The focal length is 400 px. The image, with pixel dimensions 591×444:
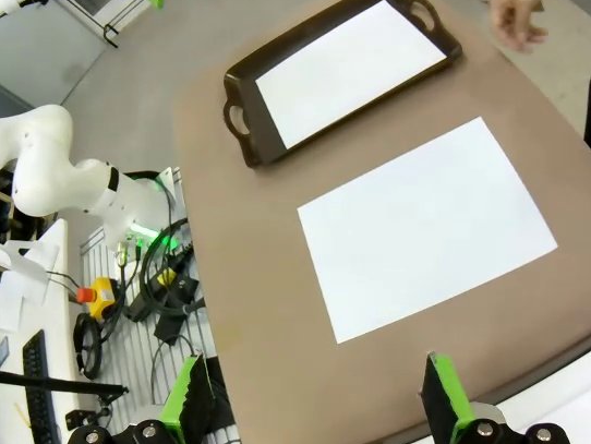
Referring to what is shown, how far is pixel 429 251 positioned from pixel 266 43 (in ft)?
1.849

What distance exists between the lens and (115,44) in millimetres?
3530

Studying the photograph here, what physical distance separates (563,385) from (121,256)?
2.938 feet

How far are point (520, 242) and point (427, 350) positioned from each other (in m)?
0.170

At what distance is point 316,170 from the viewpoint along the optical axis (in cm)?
59.2

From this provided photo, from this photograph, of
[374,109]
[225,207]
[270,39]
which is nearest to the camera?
[374,109]

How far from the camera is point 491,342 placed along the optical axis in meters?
0.389

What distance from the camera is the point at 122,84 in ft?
9.805

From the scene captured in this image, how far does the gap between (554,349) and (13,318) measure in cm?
142.9

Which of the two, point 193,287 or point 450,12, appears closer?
point 450,12

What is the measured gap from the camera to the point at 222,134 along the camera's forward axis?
0.728 m

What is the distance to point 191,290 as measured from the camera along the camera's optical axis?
791mm

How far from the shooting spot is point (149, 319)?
83.7 cm

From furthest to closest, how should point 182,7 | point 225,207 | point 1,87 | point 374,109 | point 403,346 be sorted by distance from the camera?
point 1,87
point 182,7
point 225,207
point 374,109
point 403,346

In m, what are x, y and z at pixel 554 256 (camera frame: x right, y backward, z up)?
(0.300, -0.386, -0.037)

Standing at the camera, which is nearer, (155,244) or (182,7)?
(155,244)

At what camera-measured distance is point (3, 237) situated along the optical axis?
2520mm

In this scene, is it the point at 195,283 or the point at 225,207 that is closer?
the point at 225,207

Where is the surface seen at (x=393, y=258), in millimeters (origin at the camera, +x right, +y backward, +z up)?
(123, -484, -45)

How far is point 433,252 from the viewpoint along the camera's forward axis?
0.461m

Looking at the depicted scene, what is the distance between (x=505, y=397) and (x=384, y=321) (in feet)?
0.566

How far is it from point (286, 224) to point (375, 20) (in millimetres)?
416

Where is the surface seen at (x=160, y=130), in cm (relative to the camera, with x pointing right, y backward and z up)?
(-86.8, -239.6, 59.4)
